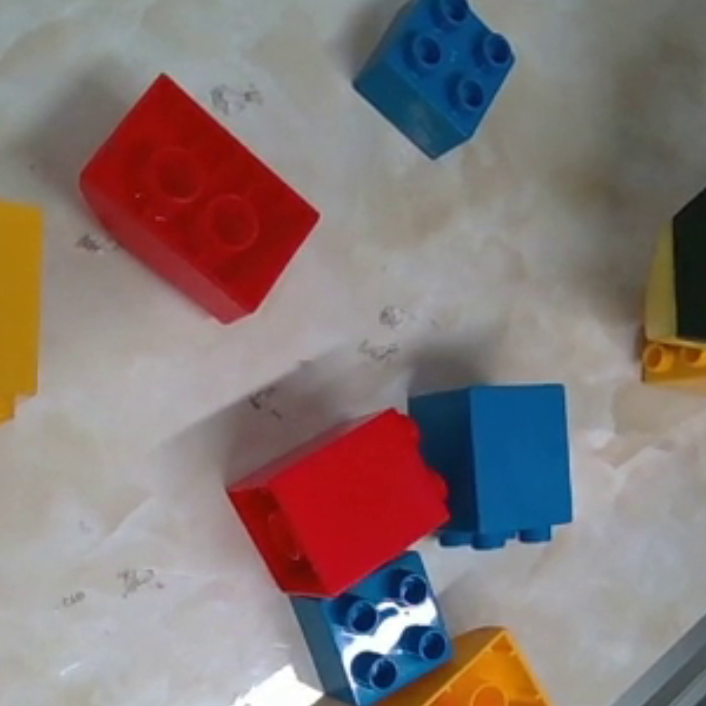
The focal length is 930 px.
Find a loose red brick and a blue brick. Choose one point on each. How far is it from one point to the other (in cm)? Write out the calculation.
Loose red brick: pixel (203, 191), depth ~ 21.3 cm
Blue brick: pixel (436, 62), depth ~ 24.3 cm
Offset across the image ~ 7.0 cm
Depth offset = 24.3 - 21.3 = 3.0 cm
Distance = sqrt(offset across the image**2 + depth offset**2) = sqrt(7.0**2 + 3.0**2) = 7.6 cm
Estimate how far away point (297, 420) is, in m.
0.248
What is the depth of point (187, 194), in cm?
21.1
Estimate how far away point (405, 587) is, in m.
0.237
